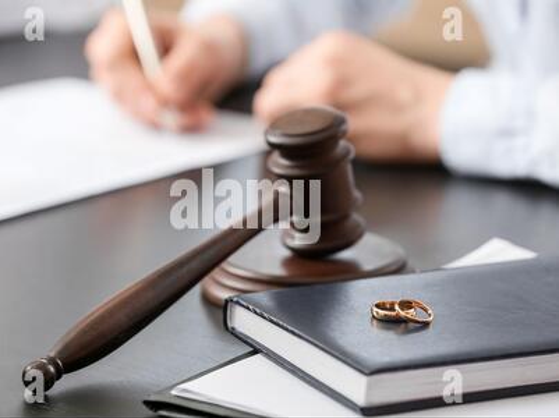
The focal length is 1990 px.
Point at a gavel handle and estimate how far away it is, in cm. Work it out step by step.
Position in the image: (142, 303)
Edge pixels: (25, 383), (276, 202)
Span in the image = sqrt((276 - 25)^2 + (383 - 202)^2) = 309 px
True span: about 15.9 cm
Depth = focal length * true span / span in the image = 1990 * 15.9 / 309 = 102.4 cm
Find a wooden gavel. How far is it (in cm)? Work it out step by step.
Position in the image: (315, 261)
Edge pixels: (25, 383), (351, 180)
Span in the image = sqrt((351 - 25)^2 + (383 - 180)^2) = 384 px
True span: about 21.6 cm
Depth = focal length * true span / span in the image = 1990 * 21.6 / 384 = 111.9 cm
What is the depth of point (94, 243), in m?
1.267
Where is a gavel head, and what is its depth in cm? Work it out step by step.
Position in the image: (311, 165)
Edge pixels: (303, 109), (331, 252)
Span in the image = sqrt((331 - 303)^2 + (252 - 109)^2) = 146 px
True span: about 8.3 cm
Depth = focal length * true span / span in the image = 1990 * 8.3 / 146 = 113.1 cm
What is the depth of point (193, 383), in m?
0.979
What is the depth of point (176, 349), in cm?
106.7
